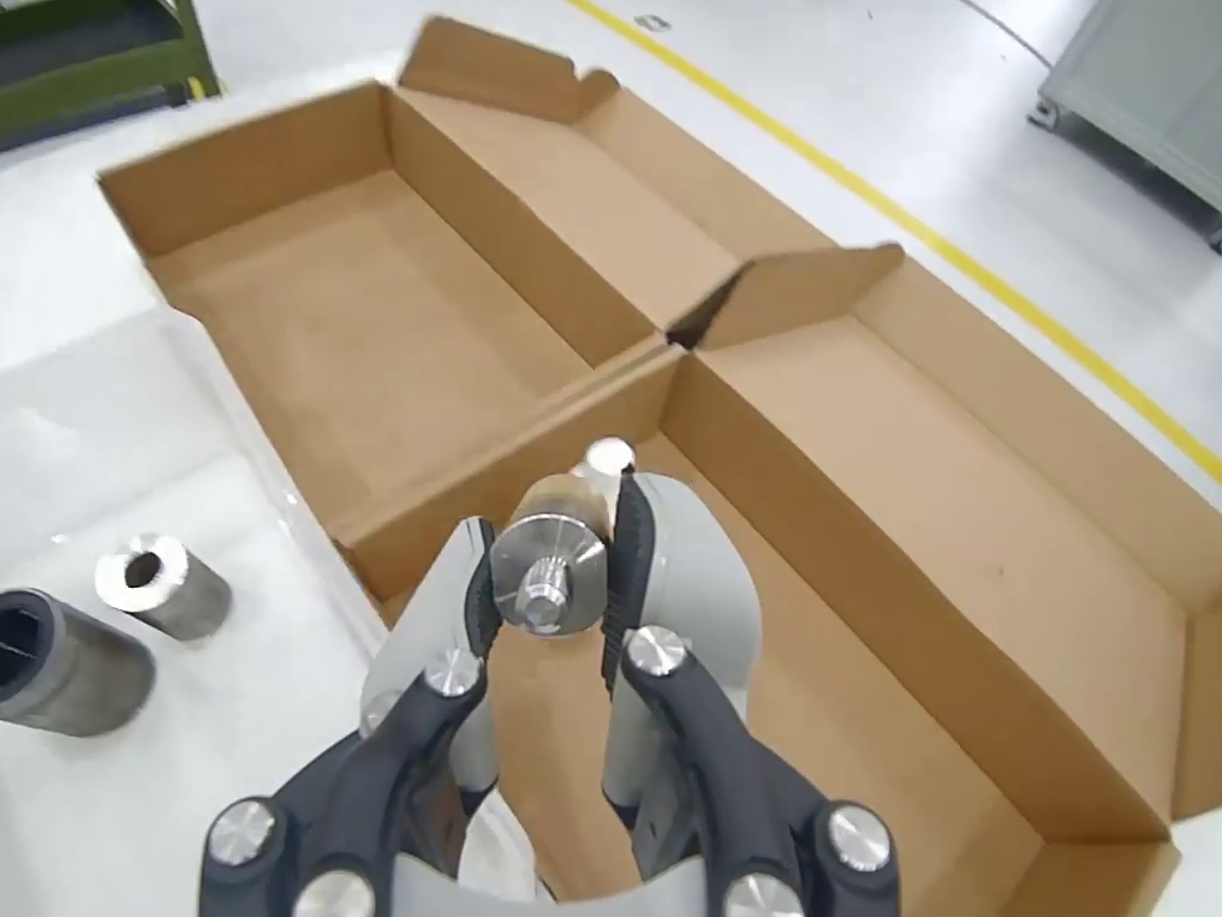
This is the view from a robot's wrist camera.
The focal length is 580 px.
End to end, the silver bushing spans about 59 mm.
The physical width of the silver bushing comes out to 36 mm.
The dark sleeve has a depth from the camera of 215 mm.
